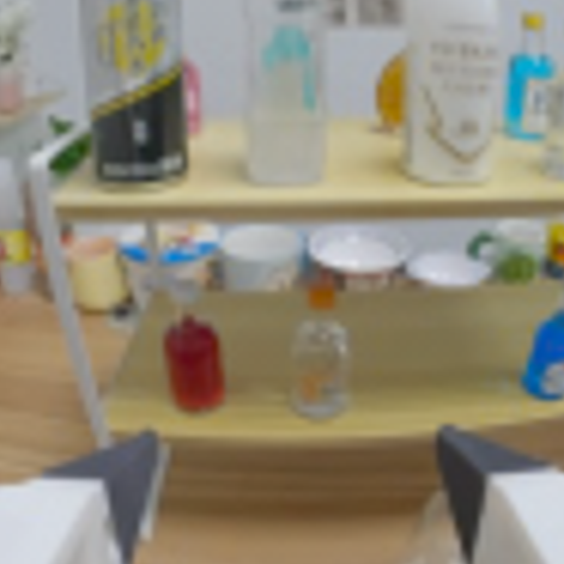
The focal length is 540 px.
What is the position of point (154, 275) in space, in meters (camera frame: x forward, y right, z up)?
(0.514, -0.125, 0.003)

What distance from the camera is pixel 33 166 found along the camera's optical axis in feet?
0.83

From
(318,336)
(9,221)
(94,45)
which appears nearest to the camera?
(94,45)

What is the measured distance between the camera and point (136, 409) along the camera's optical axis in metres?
0.37

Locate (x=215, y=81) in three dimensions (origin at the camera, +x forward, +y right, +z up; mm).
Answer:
(1957, -265, 776)

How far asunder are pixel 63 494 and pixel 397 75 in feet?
1.15

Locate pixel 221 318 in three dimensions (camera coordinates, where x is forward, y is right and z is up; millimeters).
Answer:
(482, -55, -34)

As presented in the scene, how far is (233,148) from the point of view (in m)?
0.35

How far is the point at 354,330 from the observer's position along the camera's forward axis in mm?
459

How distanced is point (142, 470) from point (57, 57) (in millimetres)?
2022

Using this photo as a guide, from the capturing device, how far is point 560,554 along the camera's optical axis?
0.07 meters

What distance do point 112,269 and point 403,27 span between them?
63.60 inches

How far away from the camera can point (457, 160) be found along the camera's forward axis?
0.878ft

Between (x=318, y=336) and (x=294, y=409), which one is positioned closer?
(x=318, y=336)

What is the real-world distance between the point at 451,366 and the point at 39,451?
42.9cm

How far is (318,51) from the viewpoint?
0.814 ft

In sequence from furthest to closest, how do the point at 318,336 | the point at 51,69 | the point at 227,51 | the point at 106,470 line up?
the point at 227,51 > the point at 51,69 > the point at 318,336 > the point at 106,470

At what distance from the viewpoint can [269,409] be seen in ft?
1.23

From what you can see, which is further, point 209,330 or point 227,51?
point 227,51

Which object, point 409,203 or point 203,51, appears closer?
point 409,203

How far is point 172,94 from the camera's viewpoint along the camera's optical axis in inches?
10.21

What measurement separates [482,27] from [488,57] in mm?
17

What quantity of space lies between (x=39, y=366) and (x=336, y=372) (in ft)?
1.54
